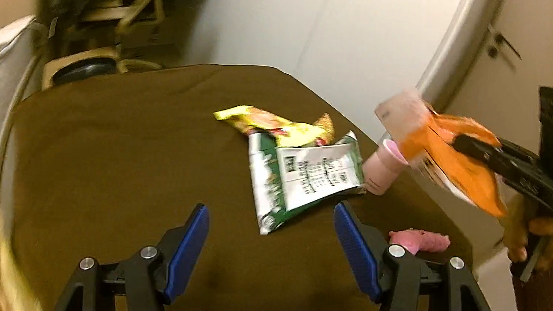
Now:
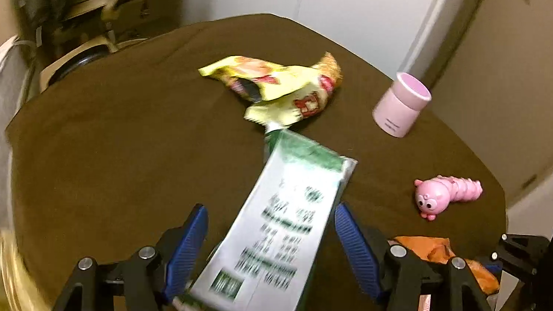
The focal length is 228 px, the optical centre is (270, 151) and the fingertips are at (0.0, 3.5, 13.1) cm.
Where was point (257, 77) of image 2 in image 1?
[269, 128]
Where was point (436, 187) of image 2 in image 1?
[408, 237]
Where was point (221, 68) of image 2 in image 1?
[236, 115]
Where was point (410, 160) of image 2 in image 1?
[386, 215]
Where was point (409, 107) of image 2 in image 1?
[390, 170]
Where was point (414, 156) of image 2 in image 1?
[389, 212]
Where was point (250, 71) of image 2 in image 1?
[263, 122]
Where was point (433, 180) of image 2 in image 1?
[406, 231]
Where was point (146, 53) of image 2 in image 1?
[162, 81]
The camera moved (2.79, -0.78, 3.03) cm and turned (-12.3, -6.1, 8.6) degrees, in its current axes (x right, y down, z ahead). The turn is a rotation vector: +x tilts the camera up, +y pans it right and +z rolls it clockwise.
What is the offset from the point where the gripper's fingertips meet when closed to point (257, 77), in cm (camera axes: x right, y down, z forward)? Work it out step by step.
Match in image 1: (269, 128)
Lens distortion: small
Corrected for the turn = (269, 128) rotated by (12.3, 6.1, -8.6) degrees = (286, 75)
Disparity in x = 286 - 257 = 29 px
Pixels from centre = 286 - 270 = 16 px
Depth = (focal length * move right - pixels from centre * move ahead) / disparity = (228 * 2.79 - 16 * 3.03) / 29 = (636.12 - 48.48) / 29 = 587.64 / 29 = 20.3 cm
Right of the camera ~ -1.3 cm
Down from the camera ~ -6.9 cm
Offset = (right, down, depth) - fingertips = (-1.3, -6.9, 20.3) - (0.0, 3.5, 13.1) = (-1.3, -10.4, 7.2) cm
If I closed now, would that point be between the fingertips? no
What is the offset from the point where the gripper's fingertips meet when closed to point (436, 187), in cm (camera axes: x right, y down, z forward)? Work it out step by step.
Match in image 1: (408, 237)
Lens distortion: too large to triangulate
Depth ~ 16.4 cm
Right of the camera ~ 15.0 cm
Down from the camera ~ 3.2 cm
Offset = (right, down, depth) - fingertips = (15.0, 3.2, 16.4) - (0.0, 3.5, 13.1) = (15.0, -0.3, 3.3) cm
If I closed now, would that point be between the fingertips? no
